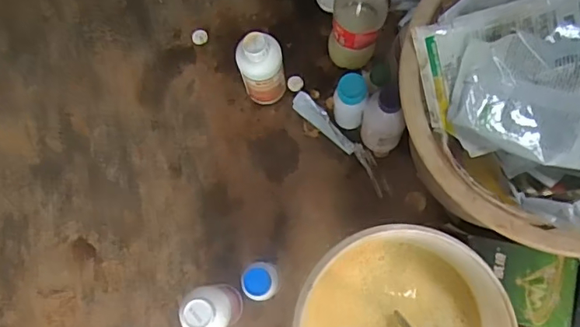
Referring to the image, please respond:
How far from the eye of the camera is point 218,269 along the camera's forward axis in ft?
3.582

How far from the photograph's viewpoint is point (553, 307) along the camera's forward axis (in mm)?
967

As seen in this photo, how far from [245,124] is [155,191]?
0.243m

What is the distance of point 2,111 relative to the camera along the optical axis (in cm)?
116.9

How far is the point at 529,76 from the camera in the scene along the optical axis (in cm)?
72.0

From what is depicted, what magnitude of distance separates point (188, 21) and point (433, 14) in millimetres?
637

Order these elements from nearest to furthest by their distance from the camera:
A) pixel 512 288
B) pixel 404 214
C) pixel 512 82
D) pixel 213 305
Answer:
pixel 512 82 < pixel 213 305 < pixel 512 288 < pixel 404 214

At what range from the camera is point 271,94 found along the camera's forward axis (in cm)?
112.6

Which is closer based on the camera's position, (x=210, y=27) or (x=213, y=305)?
(x=213, y=305)

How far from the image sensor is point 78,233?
111.6cm

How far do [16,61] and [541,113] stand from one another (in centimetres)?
110.2

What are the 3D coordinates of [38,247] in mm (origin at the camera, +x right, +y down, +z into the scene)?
(-541, 180, 1111)

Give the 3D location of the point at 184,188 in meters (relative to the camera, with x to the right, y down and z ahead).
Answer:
(-0.231, 0.054, 1.132)

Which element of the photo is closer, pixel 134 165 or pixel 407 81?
pixel 407 81

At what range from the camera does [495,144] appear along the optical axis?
738 mm

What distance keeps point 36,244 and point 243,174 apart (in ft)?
1.538

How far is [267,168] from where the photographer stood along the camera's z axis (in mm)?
1119

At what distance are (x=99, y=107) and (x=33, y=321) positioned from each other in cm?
47.8

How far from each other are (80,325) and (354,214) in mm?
619

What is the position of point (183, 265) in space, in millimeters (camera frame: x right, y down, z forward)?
(-225, 217, 1098)

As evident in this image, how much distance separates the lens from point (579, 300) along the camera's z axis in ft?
3.115

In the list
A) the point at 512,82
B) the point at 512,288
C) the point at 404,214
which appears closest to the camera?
the point at 512,82

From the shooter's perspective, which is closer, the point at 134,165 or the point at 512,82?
the point at 512,82
